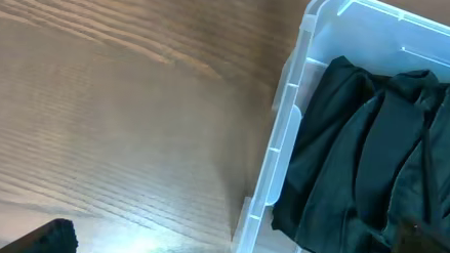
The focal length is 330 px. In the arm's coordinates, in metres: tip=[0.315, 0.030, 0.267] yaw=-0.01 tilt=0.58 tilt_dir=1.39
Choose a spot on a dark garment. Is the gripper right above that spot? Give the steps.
Dark garment: pixel (421, 149)
Where the gripper would land: (197, 175)
Offset right in the image ≈ 0.197 m
Offset up in the image ≈ 0.029 m
Image right, in the arm's axes = (cos(yaw), sin(yaw)) = (cos(-0.01), sin(-0.01)) = (1.000, -0.010)
Image up, in the arm's axes = (-sin(yaw), cos(yaw)) = (0.010, 1.000)
Move = offset right · image right + offset up · image up = 0.197 · (1.000, -0.010) + 0.029 · (0.010, 1.000) = (0.197, 0.027) m
Target = tip + move = (0.315, 0.030) + (0.197, 0.027) = (0.512, 0.057) m
Length of the move = √(0.197² + 0.027²) = 0.199 m
Lined up (within 0.02 m)? 0.199 ≥ 0.02, so no
